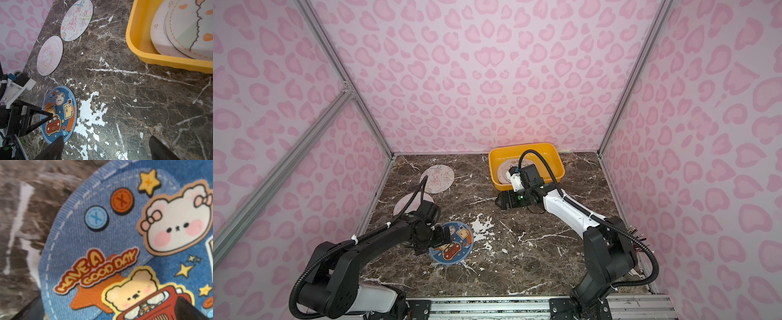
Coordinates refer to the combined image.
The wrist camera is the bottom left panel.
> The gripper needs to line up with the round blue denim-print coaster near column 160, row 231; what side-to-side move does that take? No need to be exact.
Taken left-right from the claw, the round blue denim-print coaster near column 160, row 231 is located 3 cm to the right.
